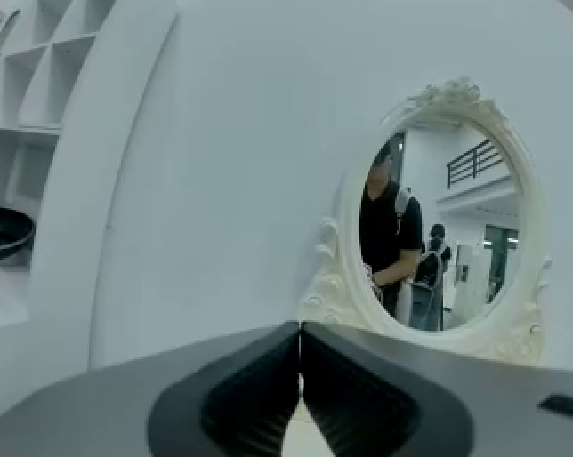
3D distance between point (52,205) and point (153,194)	0.29 m
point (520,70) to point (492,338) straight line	0.79 m
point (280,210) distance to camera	0.69 m
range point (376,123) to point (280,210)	0.34 m
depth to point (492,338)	0.54 m
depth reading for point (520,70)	0.58 m
